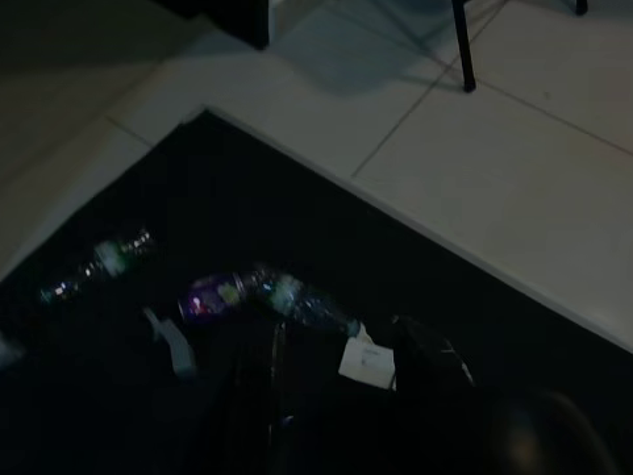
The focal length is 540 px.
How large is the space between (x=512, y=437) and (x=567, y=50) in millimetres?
1310

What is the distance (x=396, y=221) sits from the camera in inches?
37.49

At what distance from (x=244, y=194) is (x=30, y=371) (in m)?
0.451

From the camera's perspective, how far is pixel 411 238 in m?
0.934

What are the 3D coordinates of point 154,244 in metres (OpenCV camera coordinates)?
(-0.271, 0.012, 0.889)

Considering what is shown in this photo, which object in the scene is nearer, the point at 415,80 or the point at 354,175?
the point at 354,175

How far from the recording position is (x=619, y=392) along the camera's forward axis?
2.622 feet

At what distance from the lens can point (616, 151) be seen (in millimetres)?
1057

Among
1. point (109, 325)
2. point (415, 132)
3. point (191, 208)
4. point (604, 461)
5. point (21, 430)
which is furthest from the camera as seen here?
point (415, 132)

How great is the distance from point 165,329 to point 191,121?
460mm

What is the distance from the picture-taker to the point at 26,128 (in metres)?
1.052

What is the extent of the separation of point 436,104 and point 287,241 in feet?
1.457

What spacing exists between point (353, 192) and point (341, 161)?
0.077 metres

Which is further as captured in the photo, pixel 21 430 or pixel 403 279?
pixel 403 279

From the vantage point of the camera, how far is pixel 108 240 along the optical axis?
0.871 m

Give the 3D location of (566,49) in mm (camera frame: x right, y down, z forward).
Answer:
(545, -410, 1212)

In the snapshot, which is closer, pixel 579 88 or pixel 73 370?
pixel 73 370

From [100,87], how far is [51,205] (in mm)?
305

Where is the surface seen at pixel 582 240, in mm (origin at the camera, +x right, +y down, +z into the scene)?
(458, 5, 947)

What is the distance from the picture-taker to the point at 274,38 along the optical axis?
1199mm

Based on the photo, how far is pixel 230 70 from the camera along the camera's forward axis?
1.153 meters

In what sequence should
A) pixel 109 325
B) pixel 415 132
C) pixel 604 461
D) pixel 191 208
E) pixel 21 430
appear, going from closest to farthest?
1. pixel 604 461
2. pixel 21 430
3. pixel 109 325
4. pixel 191 208
5. pixel 415 132

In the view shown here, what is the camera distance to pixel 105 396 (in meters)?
0.771
